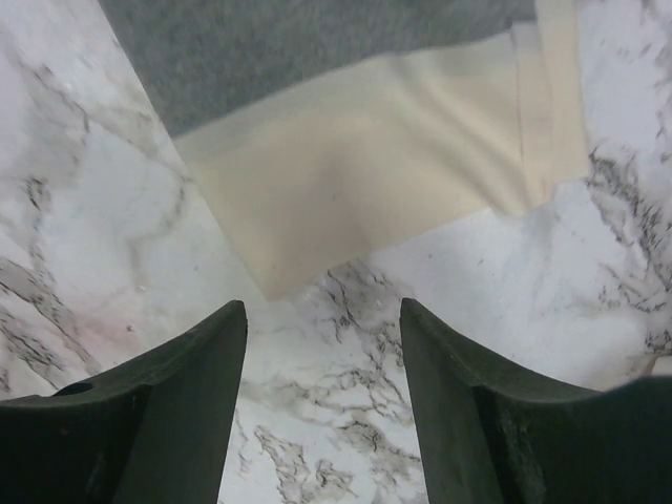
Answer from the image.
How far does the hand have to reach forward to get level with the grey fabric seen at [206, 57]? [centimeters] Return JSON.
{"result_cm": 6.7}
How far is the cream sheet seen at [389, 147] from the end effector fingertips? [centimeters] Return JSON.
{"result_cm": 6.9}
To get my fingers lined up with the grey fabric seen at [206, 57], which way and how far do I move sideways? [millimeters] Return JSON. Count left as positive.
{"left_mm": 41}
